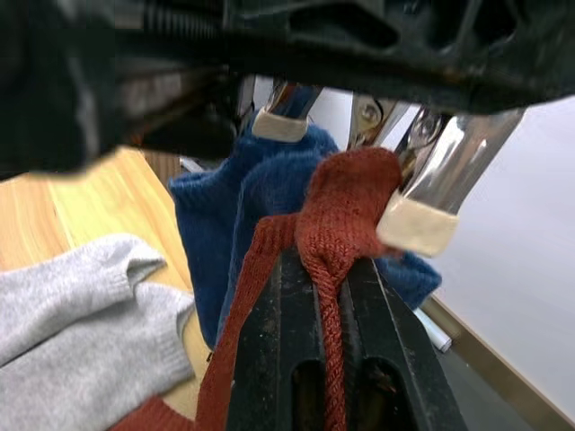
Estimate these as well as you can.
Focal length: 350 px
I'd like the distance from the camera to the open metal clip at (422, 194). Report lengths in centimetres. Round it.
8 centimetres
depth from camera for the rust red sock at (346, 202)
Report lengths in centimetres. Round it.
8 centimetres
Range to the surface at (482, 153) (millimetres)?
71 millimetres
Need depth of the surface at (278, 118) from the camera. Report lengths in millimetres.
140 millimetres
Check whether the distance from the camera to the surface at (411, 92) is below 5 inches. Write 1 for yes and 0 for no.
1
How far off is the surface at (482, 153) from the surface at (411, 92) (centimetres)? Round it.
2 centimetres
